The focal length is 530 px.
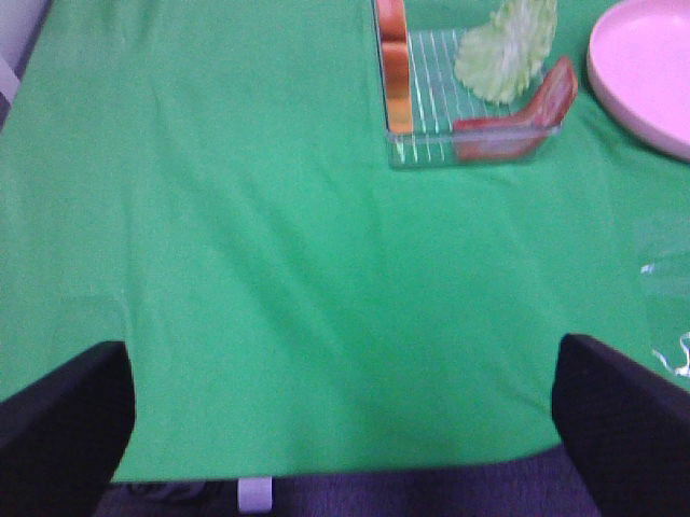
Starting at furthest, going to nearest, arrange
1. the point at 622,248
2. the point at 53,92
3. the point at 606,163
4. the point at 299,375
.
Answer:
the point at 53,92, the point at 606,163, the point at 622,248, the point at 299,375

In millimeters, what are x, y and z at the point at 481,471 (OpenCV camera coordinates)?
(84, 143, 324)

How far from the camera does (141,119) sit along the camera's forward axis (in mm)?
472

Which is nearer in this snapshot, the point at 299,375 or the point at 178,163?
the point at 299,375

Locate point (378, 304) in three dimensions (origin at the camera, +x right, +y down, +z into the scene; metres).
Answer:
(0.026, 0.049, 0.375)

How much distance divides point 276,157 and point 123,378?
34.5 cm

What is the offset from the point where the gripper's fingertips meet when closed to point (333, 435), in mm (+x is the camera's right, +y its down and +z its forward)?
(-6, 93, 212)

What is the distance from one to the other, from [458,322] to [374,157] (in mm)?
156

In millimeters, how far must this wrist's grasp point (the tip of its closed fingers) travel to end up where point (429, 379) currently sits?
242

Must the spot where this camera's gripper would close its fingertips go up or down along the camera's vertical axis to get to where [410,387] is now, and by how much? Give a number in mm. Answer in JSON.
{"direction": "down", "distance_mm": 67}

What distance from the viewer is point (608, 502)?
101 mm

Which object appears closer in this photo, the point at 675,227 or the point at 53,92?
the point at 675,227

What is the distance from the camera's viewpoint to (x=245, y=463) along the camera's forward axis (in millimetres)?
326

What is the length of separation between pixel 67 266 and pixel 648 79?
509 millimetres

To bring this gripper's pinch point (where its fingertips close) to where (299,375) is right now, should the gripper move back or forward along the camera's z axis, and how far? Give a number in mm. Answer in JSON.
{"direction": "forward", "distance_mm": 230}

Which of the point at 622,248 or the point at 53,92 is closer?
the point at 622,248

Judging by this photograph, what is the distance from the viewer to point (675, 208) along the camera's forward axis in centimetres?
41.2

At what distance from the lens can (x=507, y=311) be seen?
37.1cm

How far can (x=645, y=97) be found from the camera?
1.523 ft

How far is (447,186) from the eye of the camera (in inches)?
16.81

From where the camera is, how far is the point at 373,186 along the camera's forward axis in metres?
0.428

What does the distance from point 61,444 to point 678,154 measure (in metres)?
0.465

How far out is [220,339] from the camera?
36.5 cm

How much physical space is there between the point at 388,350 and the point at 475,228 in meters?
0.118

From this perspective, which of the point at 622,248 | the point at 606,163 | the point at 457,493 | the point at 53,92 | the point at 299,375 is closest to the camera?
the point at 457,493

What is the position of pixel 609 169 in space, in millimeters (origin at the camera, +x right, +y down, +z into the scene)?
(215, -53, 432)

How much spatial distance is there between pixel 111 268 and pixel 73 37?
0.276 meters
